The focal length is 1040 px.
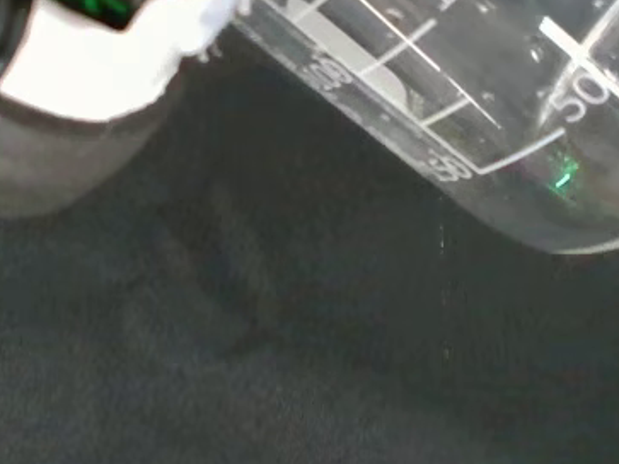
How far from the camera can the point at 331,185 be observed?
0.279 m

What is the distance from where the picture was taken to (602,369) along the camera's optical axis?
12.08 inches

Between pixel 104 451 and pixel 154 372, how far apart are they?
2.4cm

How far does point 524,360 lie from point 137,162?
12.4 cm

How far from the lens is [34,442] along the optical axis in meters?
0.264

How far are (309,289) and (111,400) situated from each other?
0.060 meters

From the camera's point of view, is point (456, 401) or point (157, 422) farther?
point (456, 401)

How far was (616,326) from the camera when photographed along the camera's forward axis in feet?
1.006

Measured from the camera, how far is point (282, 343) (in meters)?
0.280

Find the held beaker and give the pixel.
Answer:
(549, 41)

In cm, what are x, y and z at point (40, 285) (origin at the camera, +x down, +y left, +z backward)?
(1.4, 6.8, -26.1)

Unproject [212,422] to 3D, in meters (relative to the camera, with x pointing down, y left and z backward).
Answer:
(0.051, 0.026, -0.276)

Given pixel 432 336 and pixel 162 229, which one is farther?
pixel 432 336

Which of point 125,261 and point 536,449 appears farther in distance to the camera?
point 536,449

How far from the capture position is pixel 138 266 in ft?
0.876

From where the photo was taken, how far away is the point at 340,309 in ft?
0.929

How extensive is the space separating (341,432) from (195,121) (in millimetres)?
94

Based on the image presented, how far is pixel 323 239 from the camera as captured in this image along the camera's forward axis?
0.918 feet
